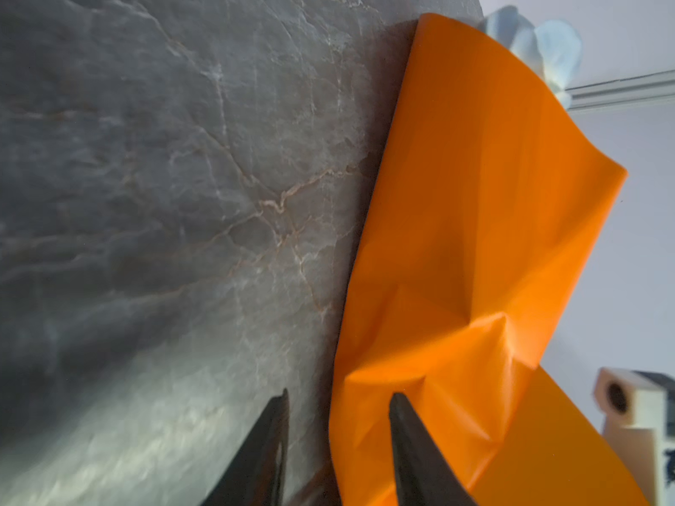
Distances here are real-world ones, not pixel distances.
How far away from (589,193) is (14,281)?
19.6cm

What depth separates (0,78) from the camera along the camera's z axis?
0.06 m

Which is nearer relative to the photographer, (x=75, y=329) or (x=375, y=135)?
(x=75, y=329)

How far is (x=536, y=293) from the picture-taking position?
0.13 m

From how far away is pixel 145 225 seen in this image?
90mm

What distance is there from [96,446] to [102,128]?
8.9 cm

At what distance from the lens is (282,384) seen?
0.15 meters

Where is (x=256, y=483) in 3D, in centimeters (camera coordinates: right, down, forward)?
(-1.7, 4.6, 6.2)

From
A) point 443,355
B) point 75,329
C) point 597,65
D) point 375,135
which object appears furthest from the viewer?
point 597,65

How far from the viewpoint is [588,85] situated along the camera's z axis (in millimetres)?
538

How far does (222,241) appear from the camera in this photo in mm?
113

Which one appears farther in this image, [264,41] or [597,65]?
[597,65]

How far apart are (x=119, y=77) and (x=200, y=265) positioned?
0.06m

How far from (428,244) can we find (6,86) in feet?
0.49

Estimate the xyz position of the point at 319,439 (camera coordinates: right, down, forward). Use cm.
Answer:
(-1.2, 10.9, 18.1)

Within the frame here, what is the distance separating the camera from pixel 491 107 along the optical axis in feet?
0.42

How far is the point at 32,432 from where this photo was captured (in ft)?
0.25

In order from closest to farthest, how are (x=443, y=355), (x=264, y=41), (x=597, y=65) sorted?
(x=264, y=41), (x=443, y=355), (x=597, y=65)

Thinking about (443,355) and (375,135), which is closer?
(443,355)

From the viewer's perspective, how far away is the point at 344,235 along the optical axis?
0.576ft

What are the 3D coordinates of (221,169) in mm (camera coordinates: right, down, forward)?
(-44, -30, 108)

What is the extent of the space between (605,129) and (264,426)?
74.5 cm

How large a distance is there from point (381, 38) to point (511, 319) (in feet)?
0.56
